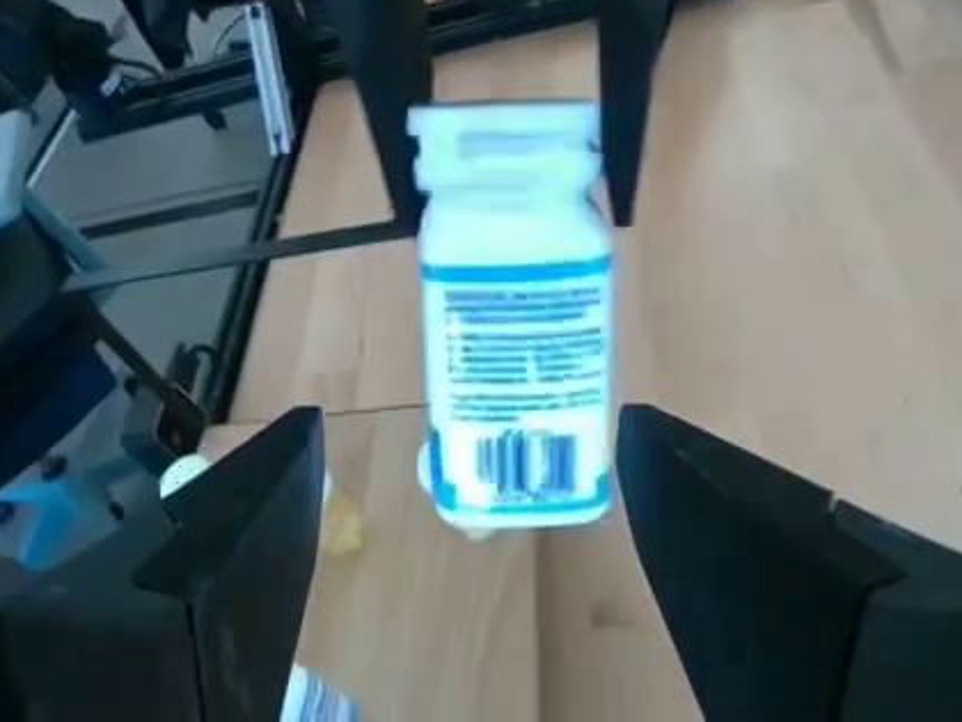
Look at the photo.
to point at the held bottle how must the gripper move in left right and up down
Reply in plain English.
About 0.8 cm to the right and 0.4 cm up.
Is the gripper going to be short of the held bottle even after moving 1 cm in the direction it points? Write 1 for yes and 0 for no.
1
